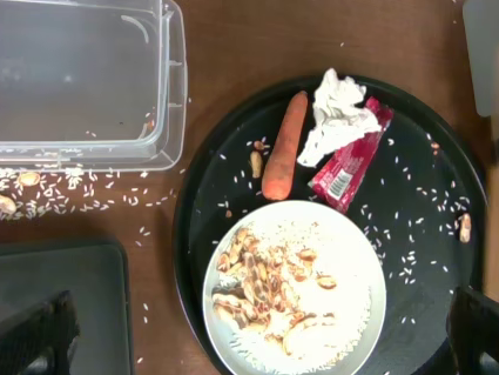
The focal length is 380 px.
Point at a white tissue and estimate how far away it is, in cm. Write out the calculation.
Location: (344, 121)
Edges: (313, 116), (372, 131)
Apparent size = √((372 - 313)² + (131 - 116)²) = 61 px
Real size ≈ 6.5 cm
Distance from the camera = focal length · real size / apparent size = 380 · 6.5 / 61 = 40.5 cm
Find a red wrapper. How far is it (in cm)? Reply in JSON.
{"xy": [337, 181], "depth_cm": 41.5}
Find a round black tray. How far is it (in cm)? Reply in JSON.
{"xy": [410, 360], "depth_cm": 40.7}
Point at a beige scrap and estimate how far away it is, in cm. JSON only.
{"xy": [0, 202], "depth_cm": 35.3}
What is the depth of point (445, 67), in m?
0.489
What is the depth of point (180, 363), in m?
0.361
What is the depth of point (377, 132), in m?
0.432
